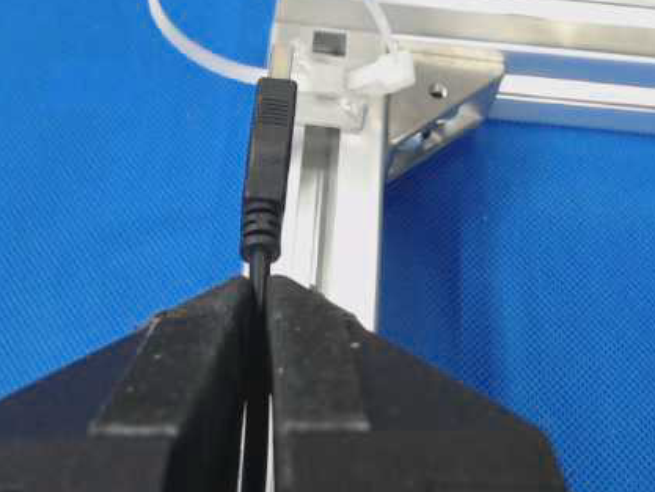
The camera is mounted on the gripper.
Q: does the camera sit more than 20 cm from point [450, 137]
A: yep
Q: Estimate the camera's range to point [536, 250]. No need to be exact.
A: ~25 cm
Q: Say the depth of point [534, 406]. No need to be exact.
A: ~23 cm
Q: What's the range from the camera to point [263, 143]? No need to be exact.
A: ~17 cm
